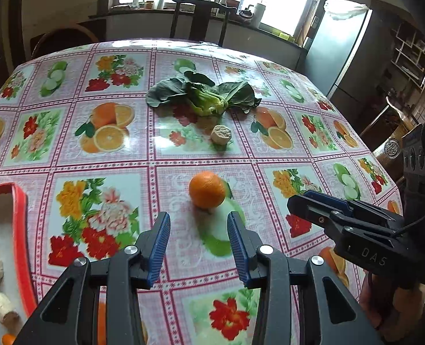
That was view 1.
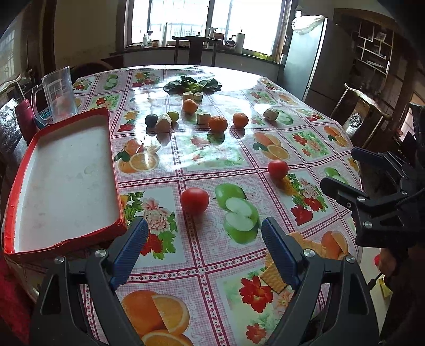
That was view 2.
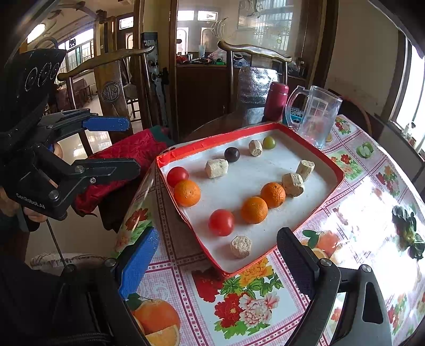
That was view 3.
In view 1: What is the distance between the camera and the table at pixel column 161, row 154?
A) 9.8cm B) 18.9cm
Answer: B) 18.9cm
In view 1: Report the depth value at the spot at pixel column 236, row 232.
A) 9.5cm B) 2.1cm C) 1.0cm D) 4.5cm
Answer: A) 9.5cm
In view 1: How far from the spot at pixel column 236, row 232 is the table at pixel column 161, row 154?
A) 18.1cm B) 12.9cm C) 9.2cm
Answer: B) 12.9cm
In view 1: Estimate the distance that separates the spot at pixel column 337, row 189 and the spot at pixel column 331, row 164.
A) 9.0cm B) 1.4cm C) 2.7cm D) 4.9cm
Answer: D) 4.9cm
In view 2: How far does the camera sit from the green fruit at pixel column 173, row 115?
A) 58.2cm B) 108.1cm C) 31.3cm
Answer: C) 31.3cm
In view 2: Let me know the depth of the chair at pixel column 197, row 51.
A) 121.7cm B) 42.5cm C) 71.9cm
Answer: A) 121.7cm
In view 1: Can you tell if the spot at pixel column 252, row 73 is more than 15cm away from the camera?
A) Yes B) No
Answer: A) Yes
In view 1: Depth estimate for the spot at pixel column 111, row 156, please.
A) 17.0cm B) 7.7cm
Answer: A) 17.0cm
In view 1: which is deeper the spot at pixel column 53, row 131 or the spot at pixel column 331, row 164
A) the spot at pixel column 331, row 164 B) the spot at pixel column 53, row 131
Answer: A) the spot at pixel column 331, row 164
